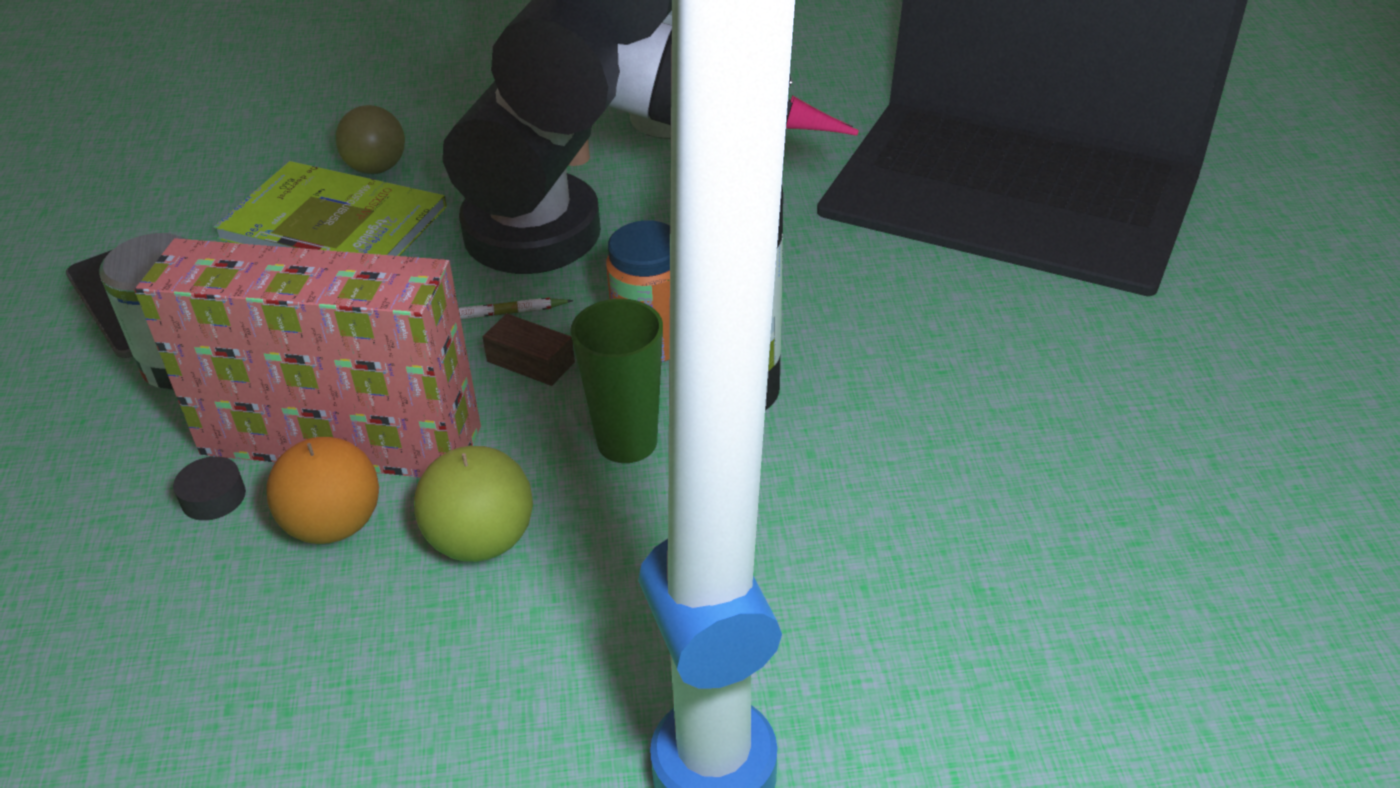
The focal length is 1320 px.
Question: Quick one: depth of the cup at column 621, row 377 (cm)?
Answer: About 93.5 centimetres.

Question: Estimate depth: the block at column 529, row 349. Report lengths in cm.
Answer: About 106.1 centimetres.

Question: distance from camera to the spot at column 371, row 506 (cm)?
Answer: About 93.5 centimetres.

